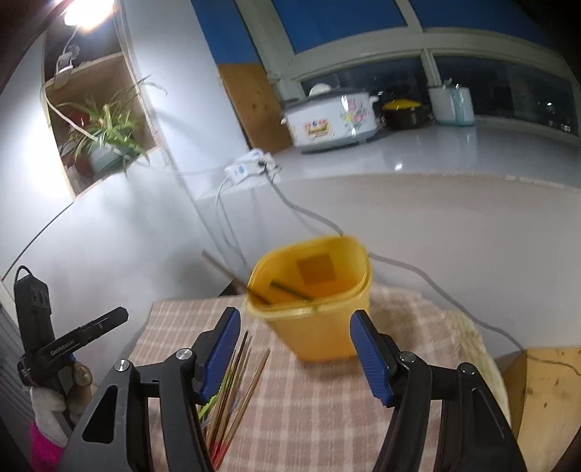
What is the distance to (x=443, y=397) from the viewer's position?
5.5 centimetres

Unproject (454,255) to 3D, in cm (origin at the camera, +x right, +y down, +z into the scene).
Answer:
(27.7, 0.6, 30.8)

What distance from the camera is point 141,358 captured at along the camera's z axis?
0.389 m

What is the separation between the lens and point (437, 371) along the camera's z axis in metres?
0.063

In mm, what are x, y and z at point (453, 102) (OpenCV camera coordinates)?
(531, -494, 462)

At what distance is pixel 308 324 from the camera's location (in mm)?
228

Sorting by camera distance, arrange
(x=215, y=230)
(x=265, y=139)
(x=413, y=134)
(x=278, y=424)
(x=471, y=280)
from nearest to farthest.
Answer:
(x=278, y=424) → (x=471, y=280) → (x=413, y=134) → (x=215, y=230) → (x=265, y=139)

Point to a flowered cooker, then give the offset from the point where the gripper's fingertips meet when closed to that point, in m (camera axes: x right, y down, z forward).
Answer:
[334,120], offset (0.104, -0.362, 0.348)

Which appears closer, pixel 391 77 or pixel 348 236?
pixel 348 236

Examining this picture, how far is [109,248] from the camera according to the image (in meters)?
0.430

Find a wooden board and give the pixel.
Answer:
(545, 392)

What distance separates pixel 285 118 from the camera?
55.4 cm

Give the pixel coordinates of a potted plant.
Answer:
[105, 134]

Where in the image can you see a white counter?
[399, 160]

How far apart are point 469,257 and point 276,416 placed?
1.278 ft

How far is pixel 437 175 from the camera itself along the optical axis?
0.843 feet

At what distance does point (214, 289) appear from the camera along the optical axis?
2.380ft

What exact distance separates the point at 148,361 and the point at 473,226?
67.9 cm

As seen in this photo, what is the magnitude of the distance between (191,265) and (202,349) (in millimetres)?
635

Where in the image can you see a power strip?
[247, 167]

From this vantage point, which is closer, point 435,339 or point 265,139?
point 435,339

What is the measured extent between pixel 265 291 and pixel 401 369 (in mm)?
239
